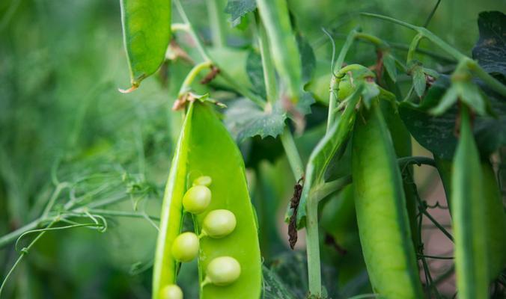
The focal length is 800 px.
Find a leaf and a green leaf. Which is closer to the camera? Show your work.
Leaf: at (327, 153), depth ≈ 21.7 cm
Green leaf: at (254, 120), depth ≈ 26.6 cm
Compare the depths: 21.7 < 26.6
Answer: leaf
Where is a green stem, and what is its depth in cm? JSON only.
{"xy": [313, 247], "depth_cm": 22.7}
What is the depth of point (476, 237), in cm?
18.9
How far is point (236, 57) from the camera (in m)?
0.305
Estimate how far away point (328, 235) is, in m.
0.293
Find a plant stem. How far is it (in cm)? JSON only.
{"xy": [334, 80], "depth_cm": 22.7}
